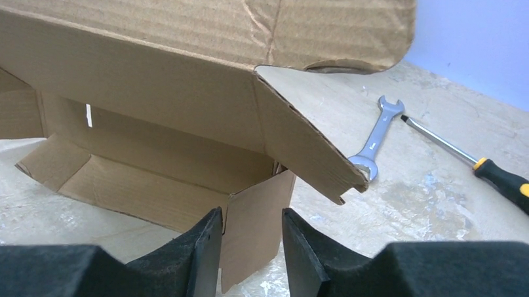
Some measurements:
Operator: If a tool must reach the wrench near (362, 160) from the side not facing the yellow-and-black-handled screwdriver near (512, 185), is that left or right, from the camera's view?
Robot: Left.
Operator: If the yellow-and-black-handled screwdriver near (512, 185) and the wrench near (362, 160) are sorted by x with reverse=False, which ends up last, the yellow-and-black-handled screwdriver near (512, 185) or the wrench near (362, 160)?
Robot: The yellow-and-black-handled screwdriver.
